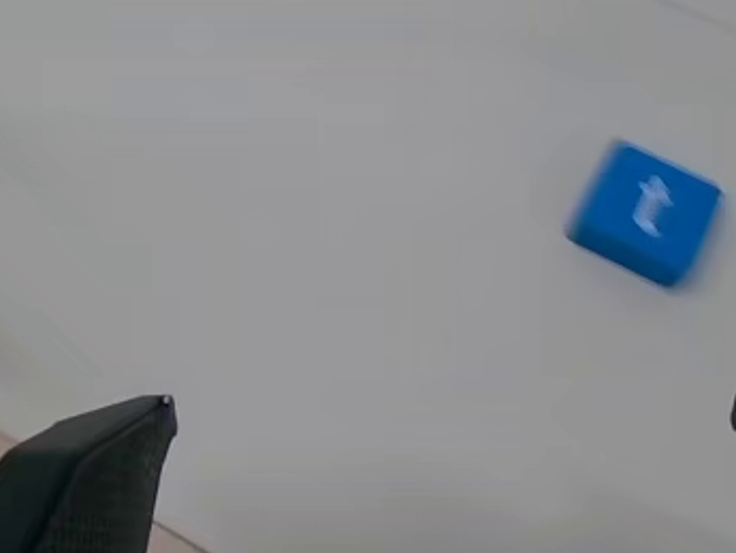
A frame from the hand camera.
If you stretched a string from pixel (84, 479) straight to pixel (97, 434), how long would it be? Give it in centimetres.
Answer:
about 0.9 centimetres
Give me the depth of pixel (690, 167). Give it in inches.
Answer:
about 9.5 inches
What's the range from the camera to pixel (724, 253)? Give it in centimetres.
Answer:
about 22.3 centimetres
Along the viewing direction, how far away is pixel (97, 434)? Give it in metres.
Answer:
about 0.082 metres
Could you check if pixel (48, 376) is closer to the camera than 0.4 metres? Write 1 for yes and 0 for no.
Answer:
1
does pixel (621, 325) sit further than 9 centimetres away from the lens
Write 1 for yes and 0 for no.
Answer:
1
